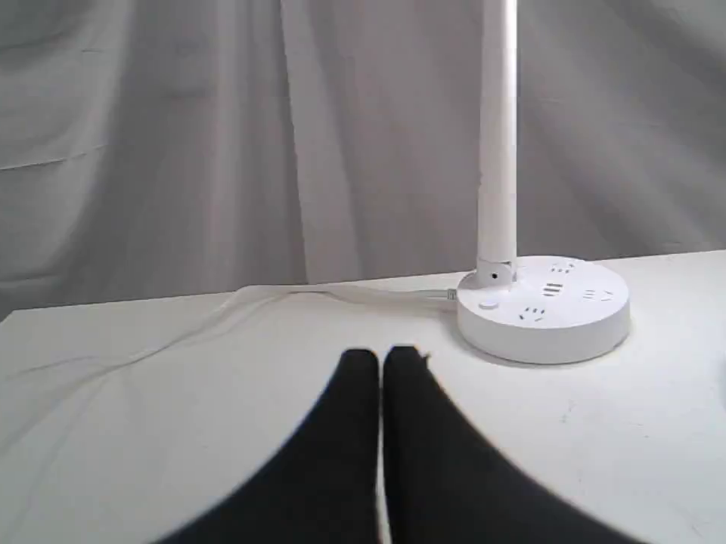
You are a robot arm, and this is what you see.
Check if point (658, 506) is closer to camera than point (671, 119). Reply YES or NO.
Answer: YES
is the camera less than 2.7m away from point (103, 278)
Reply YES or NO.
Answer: YES
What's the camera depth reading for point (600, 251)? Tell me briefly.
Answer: Somewhere near 1.53m.
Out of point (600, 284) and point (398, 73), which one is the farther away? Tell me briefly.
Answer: Point (398, 73), by depth.
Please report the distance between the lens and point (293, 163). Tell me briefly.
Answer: Maybe 1.48m.
